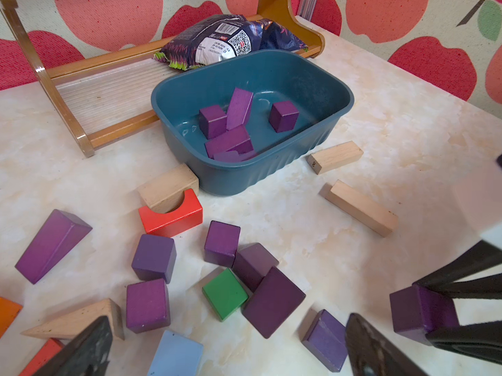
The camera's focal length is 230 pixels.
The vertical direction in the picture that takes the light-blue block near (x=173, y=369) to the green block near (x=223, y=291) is up.
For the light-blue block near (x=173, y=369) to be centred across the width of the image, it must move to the right.
